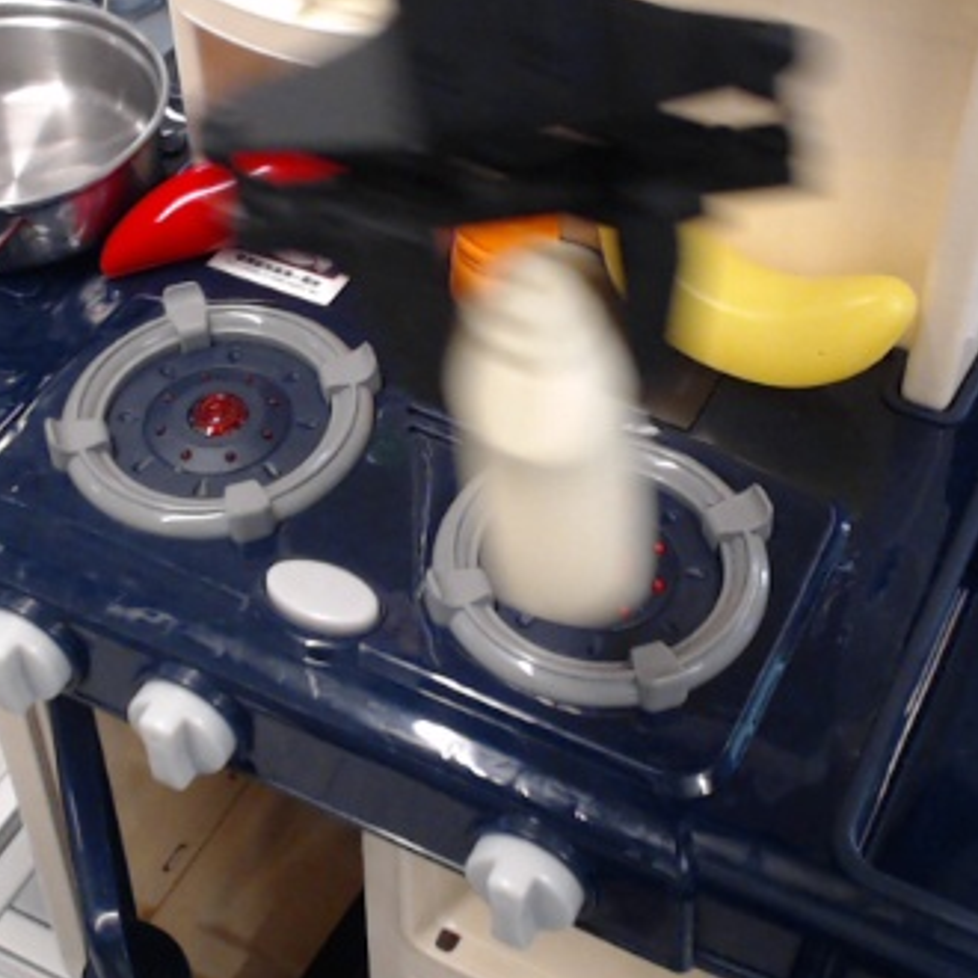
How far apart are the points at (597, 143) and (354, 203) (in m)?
0.043
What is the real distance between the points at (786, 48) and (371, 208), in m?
0.073
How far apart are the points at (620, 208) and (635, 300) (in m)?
0.023
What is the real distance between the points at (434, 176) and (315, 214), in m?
0.022
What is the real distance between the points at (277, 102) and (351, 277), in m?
0.033
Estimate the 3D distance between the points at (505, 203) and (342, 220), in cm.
3.0
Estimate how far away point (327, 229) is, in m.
0.302
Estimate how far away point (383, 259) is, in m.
0.308
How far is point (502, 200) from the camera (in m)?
0.313
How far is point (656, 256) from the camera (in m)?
0.312
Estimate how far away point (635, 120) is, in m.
0.303
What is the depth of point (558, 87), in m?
0.286
